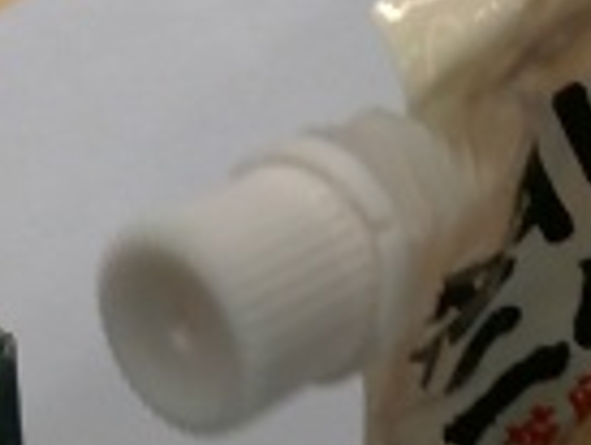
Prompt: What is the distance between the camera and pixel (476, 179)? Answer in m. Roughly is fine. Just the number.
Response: 0.10

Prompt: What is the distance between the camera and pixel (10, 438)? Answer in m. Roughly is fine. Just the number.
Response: 0.09

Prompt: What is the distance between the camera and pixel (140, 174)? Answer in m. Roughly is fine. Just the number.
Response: 0.37

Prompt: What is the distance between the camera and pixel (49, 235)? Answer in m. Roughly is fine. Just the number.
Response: 0.35

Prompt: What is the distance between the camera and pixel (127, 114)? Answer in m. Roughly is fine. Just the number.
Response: 0.40

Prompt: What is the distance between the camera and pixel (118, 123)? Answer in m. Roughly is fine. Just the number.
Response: 0.39

